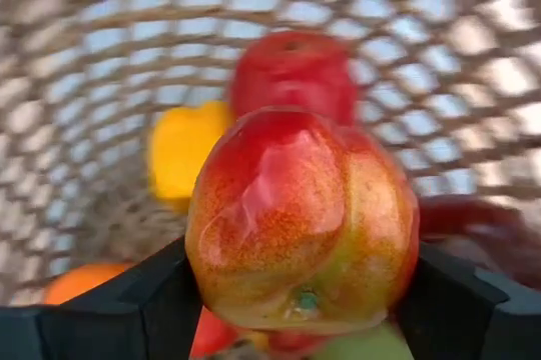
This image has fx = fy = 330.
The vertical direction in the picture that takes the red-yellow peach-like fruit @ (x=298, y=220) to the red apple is up.
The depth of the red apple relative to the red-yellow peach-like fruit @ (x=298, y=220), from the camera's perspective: farther.
